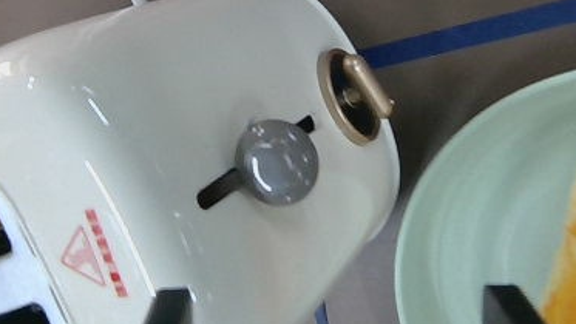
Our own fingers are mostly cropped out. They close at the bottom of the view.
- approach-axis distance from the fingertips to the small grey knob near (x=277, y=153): 3.5cm
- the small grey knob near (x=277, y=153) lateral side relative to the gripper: left
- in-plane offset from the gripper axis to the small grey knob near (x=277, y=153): left by 1.3cm / up by 2.9cm
